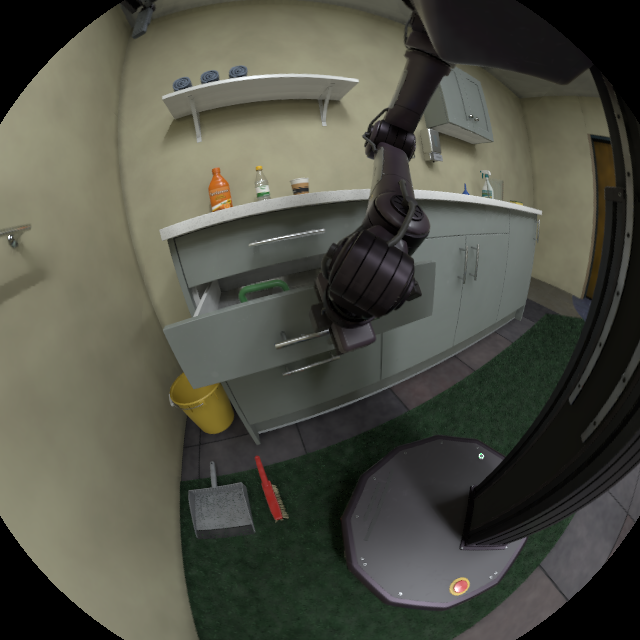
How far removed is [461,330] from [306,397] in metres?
0.86

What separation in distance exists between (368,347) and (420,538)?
0.67m

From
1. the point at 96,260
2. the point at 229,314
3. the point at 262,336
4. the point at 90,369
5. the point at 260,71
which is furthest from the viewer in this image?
the point at 260,71

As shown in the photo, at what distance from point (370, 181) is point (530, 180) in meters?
2.63

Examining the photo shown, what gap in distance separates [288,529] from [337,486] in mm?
247

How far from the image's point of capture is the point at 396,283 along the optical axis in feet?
0.57

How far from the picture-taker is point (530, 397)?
77.1cm

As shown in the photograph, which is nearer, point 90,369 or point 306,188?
point 90,369

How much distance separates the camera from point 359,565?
0.899ft

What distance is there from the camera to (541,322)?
1.27 metres

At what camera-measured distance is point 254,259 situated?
1.891 ft

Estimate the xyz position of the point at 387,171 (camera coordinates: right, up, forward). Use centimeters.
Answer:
(9.1, 20.0, 25.0)

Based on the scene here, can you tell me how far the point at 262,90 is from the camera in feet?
2.11

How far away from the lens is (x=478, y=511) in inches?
11.03

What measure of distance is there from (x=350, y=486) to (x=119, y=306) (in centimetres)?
115.9

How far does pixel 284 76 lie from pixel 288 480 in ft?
5.53

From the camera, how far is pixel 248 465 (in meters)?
0.79

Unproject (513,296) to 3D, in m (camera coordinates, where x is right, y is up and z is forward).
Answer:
(1.334, 0.162, 1.152)

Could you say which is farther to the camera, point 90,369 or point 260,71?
point 260,71

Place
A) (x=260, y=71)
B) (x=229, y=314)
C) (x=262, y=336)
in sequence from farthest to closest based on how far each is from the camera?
1. (x=260, y=71)
2. (x=262, y=336)
3. (x=229, y=314)

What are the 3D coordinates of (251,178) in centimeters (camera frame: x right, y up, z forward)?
(-34.0, 70.3, 93.6)

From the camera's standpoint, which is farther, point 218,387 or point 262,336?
point 218,387

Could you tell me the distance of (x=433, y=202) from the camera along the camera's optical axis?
675 millimetres
